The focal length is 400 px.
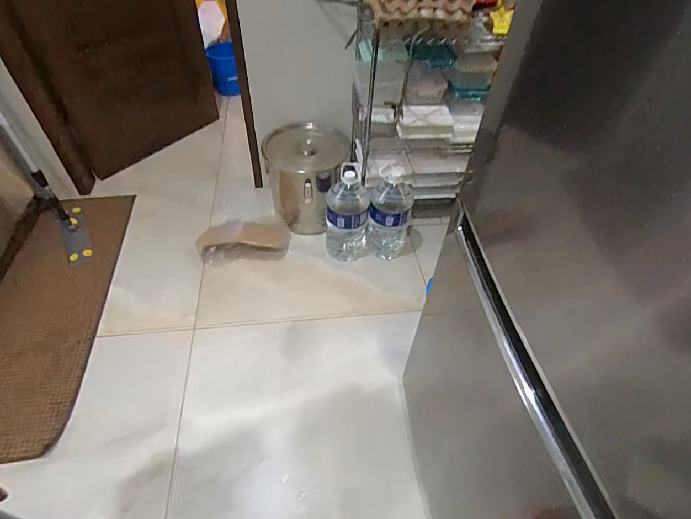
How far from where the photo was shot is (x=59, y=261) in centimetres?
167.3

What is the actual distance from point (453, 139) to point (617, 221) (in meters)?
0.632

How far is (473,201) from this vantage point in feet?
4.257

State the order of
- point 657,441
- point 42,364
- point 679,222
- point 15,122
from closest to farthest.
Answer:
point 657,441, point 679,222, point 42,364, point 15,122

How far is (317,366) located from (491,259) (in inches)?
27.48

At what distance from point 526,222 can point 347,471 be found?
938mm

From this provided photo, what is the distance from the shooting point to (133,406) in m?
1.311

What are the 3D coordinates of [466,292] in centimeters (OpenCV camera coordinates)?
(40.4, 11.2, 134.6)

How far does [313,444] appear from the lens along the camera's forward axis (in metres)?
1.212

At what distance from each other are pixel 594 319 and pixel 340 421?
0.892 metres

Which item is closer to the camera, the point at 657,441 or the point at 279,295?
the point at 657,441

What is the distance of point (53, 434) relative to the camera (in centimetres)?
125.0

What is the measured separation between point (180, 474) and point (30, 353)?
0.733 meters

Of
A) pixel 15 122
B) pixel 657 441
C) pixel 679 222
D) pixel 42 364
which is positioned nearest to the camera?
pixel 657 441

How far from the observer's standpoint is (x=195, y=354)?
4.626 feet

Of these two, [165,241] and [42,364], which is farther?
[165,241]

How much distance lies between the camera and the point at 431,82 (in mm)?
1495

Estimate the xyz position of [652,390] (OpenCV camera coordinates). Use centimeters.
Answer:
(67.5, 28.8, 88.3)

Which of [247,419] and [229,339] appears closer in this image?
[247,419]

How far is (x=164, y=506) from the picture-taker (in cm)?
109.8

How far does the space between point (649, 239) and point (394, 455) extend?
39.56 inches

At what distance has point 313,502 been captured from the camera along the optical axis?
1.105m

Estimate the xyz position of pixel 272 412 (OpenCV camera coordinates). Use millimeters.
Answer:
(-231, 483, 1270)
